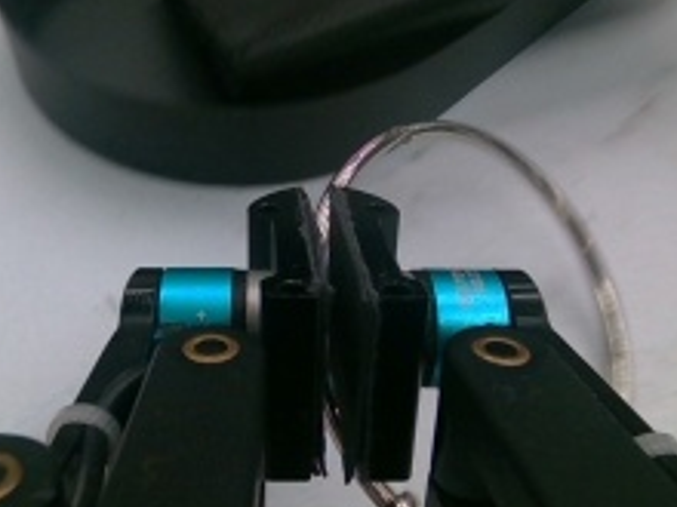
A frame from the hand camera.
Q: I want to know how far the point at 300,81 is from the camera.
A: about 6.6 inches
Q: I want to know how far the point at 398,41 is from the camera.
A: about 6.9 inches
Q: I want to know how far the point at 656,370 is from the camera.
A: about 6.5 inches
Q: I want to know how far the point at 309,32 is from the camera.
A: about 6.4 inches
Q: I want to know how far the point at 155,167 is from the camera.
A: about 7.0 inches
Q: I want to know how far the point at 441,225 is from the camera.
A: about 7.2 inches
